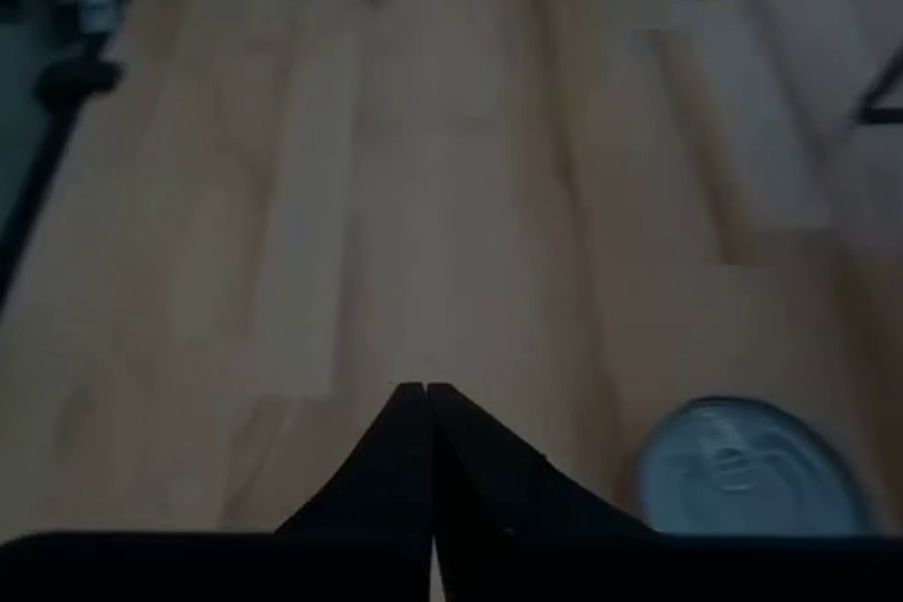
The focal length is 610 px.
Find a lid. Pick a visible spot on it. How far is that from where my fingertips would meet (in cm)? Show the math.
Where the fingertips would meet: at (424, 407), depth: about 10.9 cm
Lid: at (744, 476), depth: about 24.0 cm
Forward = object depth - fingertip depth = 24.0 - 10.9 = 13.1 cm
Right of the fingertips: about 14.1 cm
Down from the fingertips: about 5.1 cm
Total distance = sqrt(forward^2 + right^2 + down^2) = sqrt(13.1^2 + 14.1^2 + 5.1^2) = 19.9 cm
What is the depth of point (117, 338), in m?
0.331
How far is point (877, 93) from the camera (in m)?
0.357
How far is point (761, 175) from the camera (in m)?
0.353
